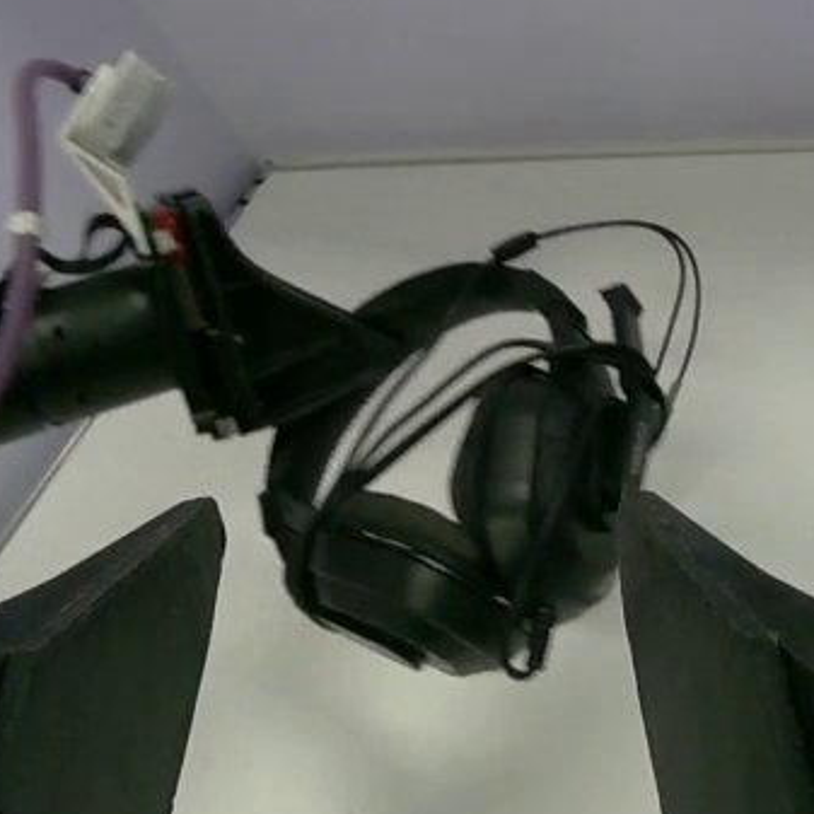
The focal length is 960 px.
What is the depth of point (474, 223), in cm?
76.5
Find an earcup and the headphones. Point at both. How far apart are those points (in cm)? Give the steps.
Earcup: at (530, 448), depth ≈ 32.4 cm
Headphones: at (464, 597), depth ≈ 31.4 cm
Offset in the image plane ≈ 5.3 cm
Depth offset = 32.4 − 31.4 = 1.0 cm
Total distance = √(offset in the image plane² + depth offset²) = √(5.3² + 1.0²) = 5.4 cm
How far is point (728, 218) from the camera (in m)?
0.643
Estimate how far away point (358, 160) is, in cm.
93.3
